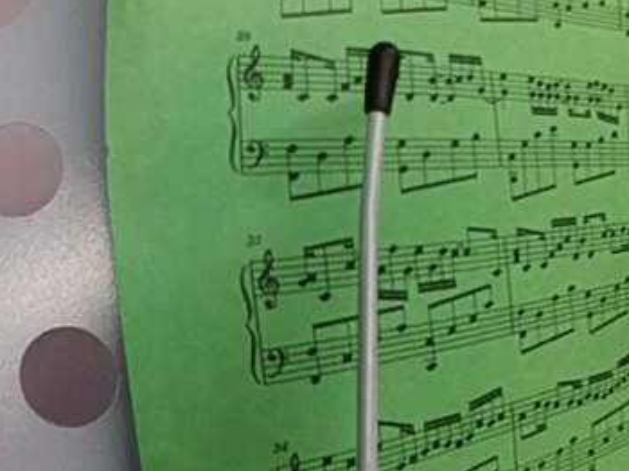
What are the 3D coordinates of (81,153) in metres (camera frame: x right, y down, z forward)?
(-0.051, -0.017, 0.126)

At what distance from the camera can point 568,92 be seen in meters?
0.15

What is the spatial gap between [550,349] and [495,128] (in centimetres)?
5.9

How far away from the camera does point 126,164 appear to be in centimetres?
12.0

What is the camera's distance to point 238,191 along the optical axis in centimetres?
12.6

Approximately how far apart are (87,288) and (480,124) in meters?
0.10

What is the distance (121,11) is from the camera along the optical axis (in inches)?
4.64

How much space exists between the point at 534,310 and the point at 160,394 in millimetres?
93

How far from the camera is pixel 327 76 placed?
0.435ft

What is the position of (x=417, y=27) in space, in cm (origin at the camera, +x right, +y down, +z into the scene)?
(2.5, -5.0, 14.1)

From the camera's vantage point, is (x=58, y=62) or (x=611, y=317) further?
(x=611, y=317)

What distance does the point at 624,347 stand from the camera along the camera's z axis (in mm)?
158

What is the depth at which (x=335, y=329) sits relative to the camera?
0.13 m

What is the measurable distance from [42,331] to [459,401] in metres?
0.10

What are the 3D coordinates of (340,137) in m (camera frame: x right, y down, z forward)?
(0.006, -0.021, 0.132)

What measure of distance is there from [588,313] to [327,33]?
3.96 inches

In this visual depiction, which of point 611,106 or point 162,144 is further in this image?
point 611,106

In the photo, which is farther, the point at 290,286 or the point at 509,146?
the point at 509,146

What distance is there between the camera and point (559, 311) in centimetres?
15.1

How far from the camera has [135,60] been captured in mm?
119
